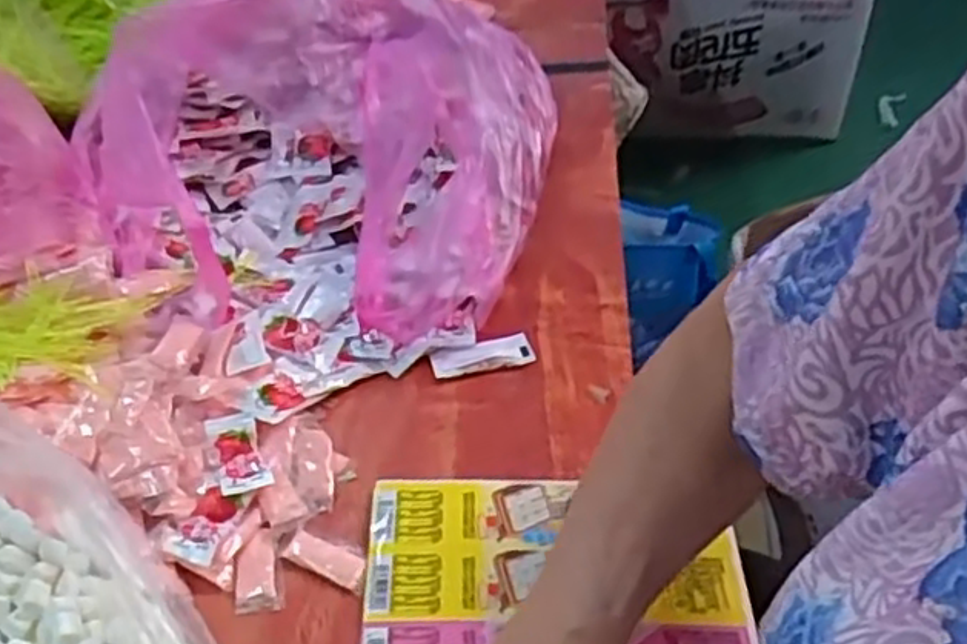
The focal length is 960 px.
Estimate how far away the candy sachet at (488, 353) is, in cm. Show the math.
Edges: (431, 368), (533, 347)
Physical size ≈ 6.1 cm
Apparent size = √((533 - 431)² + (368 - 347)²) = 104 px
Depth = focal length × physical size / apparent size = 960 × 6.1 / 104 = 56.3 cm
